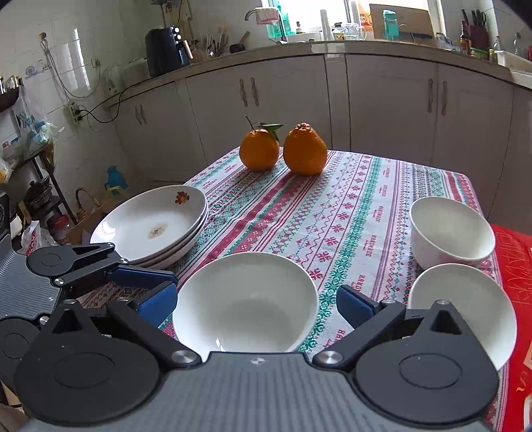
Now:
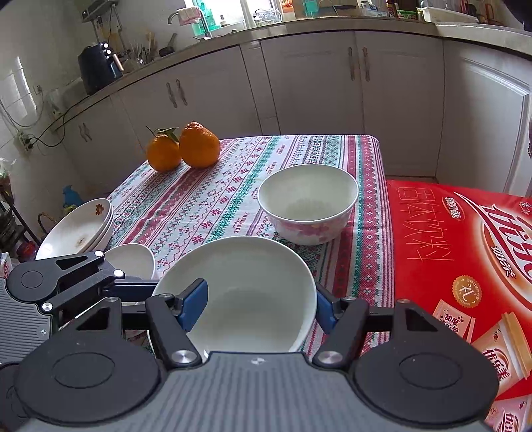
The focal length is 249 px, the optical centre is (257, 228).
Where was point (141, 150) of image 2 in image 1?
[200, 144]
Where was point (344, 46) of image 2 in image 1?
[426, 76]
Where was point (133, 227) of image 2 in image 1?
[230, 228]
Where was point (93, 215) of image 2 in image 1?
[171, 204]
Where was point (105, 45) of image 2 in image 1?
[176, 29]
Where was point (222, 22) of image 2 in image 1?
[298, 29]
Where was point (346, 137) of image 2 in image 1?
[443, 172]
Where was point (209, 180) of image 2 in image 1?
[318, 190]
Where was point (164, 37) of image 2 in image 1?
[237, 33]
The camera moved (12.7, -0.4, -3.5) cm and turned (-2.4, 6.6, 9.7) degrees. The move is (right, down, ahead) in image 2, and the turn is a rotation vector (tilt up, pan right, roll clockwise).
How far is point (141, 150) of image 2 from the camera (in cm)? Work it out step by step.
Match in image 1: (200, 144)
Lens distortion: too large to triangulate
Depth ~ 132.8 cm
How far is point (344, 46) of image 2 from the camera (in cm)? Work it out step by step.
Match in image 1: (426, 76)
Lens distortion: too large to triangulate
Depth ~ 71.6 cm
